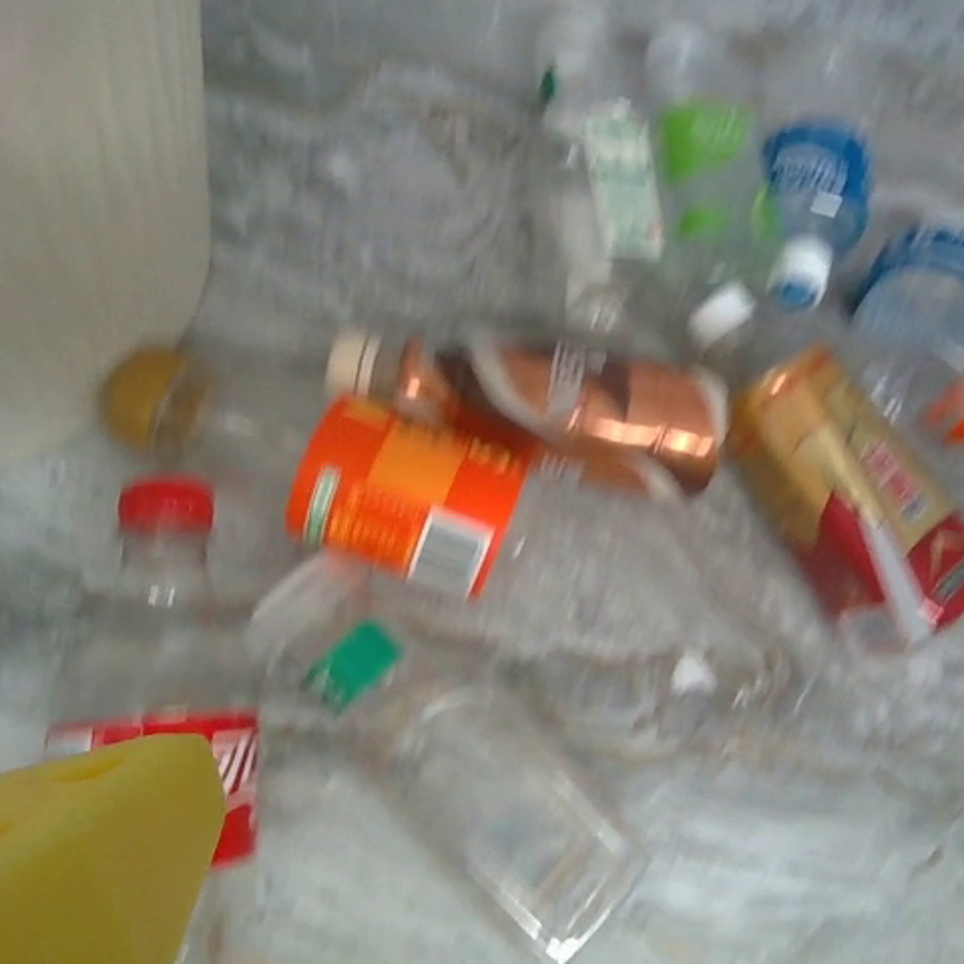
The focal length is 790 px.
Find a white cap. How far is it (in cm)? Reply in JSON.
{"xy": [798, 280], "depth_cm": 39.4}
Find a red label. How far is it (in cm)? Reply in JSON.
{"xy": [231, 732], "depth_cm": 24.9}
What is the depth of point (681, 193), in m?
0.372
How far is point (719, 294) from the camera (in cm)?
37.3
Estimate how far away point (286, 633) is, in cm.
27.6
